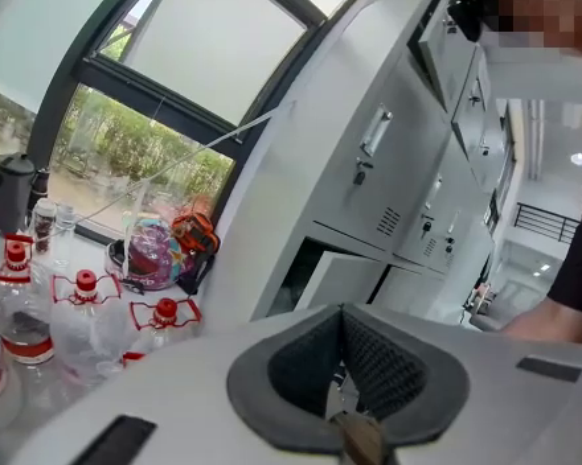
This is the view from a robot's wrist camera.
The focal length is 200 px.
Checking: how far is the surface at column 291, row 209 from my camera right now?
That's 0.375 metres.
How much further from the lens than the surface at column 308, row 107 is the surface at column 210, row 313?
Roughly 0.125 metres farther from the camera.
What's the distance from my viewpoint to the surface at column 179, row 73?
0.746 metres.
